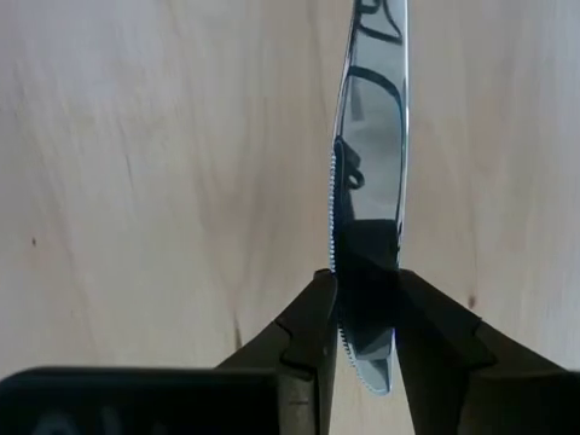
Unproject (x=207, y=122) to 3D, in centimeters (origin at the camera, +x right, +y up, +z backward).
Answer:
(-2.6, 3.1, -12.8)

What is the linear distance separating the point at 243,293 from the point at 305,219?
0.112ft

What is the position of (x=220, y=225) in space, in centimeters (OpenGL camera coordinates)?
(-2.3, -0.3, -13.4)

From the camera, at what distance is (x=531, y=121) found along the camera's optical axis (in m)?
0.127

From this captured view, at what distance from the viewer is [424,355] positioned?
0.068 meters

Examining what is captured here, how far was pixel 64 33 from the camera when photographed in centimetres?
12.3

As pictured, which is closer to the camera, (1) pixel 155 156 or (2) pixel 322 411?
(2) pixel 322 411

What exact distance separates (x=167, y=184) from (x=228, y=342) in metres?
0.060

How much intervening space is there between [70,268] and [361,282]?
102mm

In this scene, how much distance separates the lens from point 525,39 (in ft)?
0.400

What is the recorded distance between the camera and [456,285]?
0.452 feet

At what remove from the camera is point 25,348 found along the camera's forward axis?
14.3cm

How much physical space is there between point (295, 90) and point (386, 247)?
0.201ft

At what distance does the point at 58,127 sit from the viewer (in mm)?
128

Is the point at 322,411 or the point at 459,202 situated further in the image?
the point at 459,202

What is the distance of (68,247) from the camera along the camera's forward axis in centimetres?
13.6

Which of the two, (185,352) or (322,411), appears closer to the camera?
(322,411)

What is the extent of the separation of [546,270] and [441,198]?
4.9 cm

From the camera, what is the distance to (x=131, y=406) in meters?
0.038

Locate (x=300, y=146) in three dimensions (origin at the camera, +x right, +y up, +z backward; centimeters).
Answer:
(0.4, 2.3, -12.9)

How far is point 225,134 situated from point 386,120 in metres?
0.058
